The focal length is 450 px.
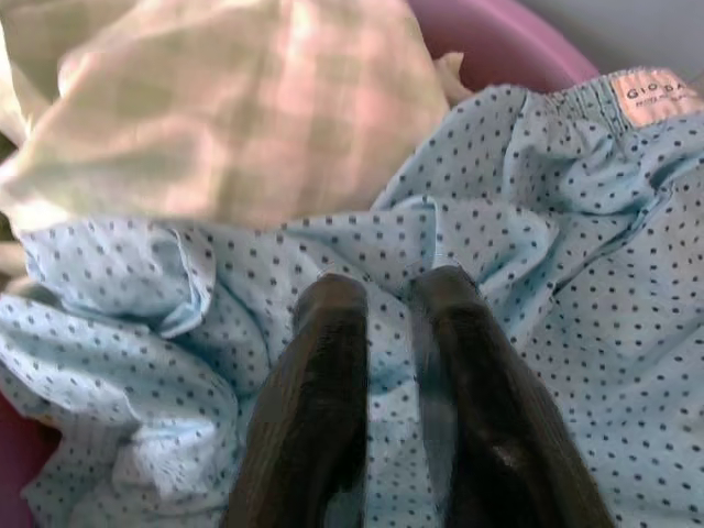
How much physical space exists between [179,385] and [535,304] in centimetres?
12.9

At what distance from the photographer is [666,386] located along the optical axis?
6.57 inches

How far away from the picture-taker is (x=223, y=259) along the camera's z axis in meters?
0.14

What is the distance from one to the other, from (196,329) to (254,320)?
0.062 feet

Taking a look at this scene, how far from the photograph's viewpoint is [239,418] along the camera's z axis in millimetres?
155

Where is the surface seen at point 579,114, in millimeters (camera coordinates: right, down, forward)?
(101, -63, 197)

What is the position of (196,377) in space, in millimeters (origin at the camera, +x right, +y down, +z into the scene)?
(-51, 39, 145)

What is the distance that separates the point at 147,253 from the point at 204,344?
36 mm

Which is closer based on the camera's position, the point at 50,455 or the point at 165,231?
the point at 165,231

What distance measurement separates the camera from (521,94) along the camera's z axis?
0.18 m

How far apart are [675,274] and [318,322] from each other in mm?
155

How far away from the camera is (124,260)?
0.13m

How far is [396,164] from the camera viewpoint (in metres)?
0.17

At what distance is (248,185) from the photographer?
0.15 metres

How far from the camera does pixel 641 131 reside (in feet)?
0.61

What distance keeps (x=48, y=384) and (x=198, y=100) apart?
105 mm

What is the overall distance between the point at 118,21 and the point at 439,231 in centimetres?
13.9

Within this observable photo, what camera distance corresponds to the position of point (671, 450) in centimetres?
16.4

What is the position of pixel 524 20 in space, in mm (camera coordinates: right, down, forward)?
(75, -104, 194)

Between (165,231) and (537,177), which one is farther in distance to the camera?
(537,177)
